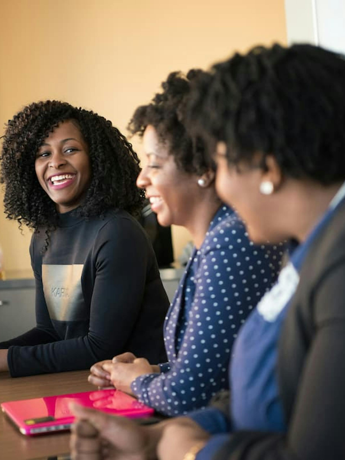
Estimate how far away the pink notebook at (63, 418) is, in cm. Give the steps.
Edge pixels: (10, 420), (141, 403)
True size: about 25.3 cm
Size in pixels = sqrt((141 - 10)^2 + (420 - 403)^2) = 132 px
Focal length: about 740 px
Distance = focal length * true size / size in pixels = 740 * 25.3 / 132 = 141.8 cm
